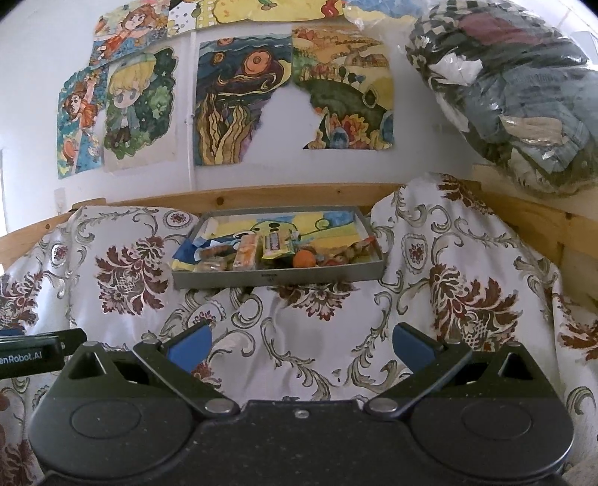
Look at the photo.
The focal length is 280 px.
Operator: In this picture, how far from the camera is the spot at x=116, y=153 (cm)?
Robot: 65.6 cm
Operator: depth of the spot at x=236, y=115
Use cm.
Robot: 64.5 cm
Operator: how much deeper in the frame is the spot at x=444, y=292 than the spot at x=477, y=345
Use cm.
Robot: 6.7 cm
